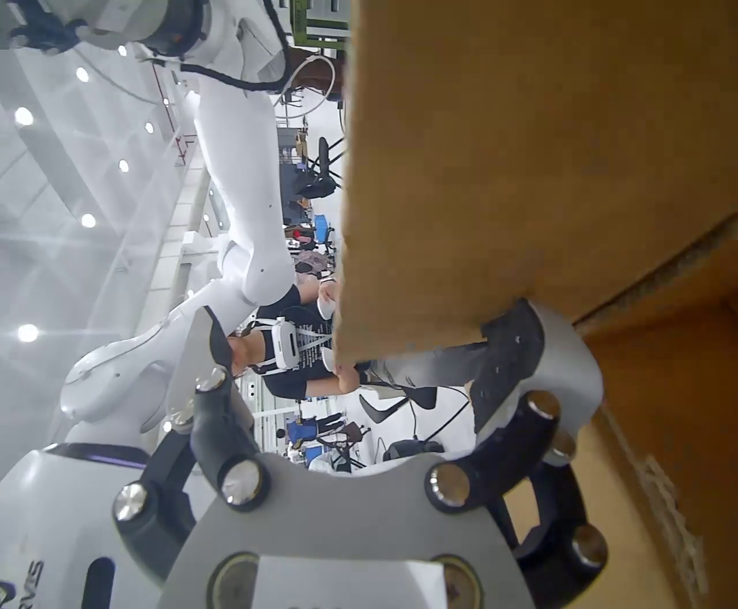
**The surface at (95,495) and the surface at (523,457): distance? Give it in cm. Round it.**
40

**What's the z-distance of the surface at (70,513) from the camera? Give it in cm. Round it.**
23

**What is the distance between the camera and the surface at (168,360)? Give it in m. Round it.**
0.41

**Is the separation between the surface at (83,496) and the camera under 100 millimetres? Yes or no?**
No

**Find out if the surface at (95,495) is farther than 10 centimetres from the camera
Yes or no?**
Yes

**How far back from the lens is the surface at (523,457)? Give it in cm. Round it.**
6

